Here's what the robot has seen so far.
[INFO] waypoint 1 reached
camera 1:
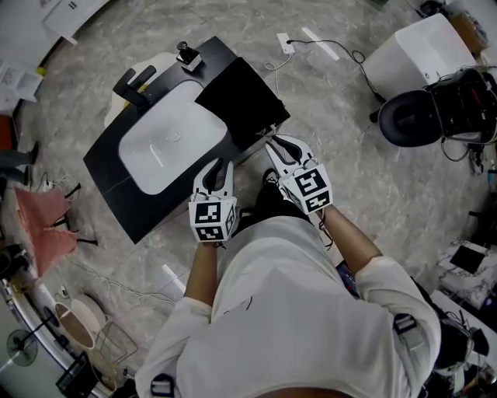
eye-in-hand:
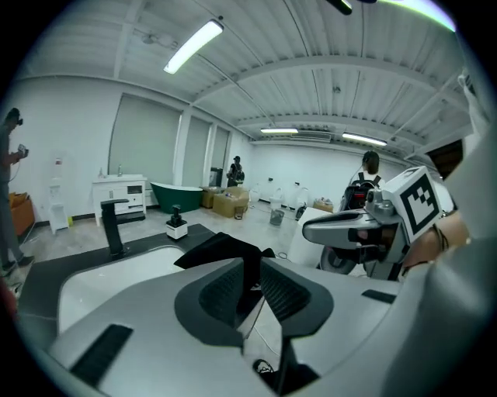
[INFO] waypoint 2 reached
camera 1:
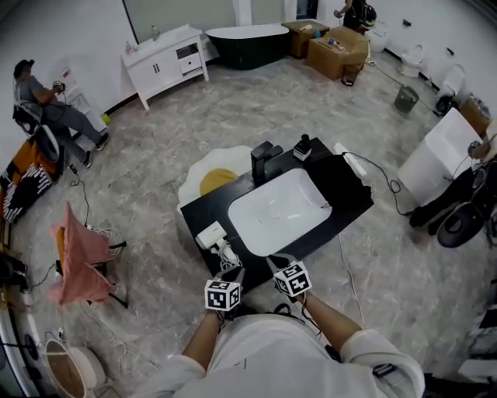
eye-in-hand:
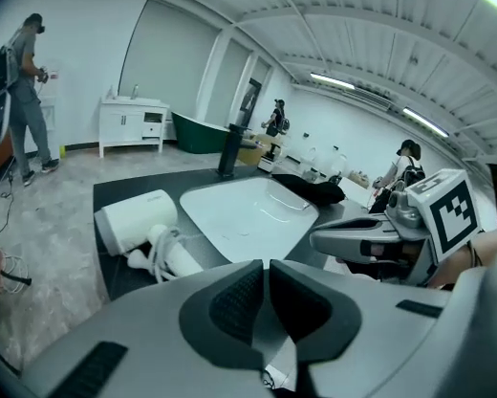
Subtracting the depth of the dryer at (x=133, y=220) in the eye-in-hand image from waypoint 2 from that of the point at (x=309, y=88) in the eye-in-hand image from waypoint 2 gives 3.52 m.
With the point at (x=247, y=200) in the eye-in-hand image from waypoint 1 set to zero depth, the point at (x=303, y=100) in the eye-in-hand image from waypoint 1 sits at -1.19 m.
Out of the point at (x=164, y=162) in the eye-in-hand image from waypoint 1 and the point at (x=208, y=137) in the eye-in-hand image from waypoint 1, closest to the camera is the point at (x=164, y=162) in the eye-in-hand image from waypoint 1.
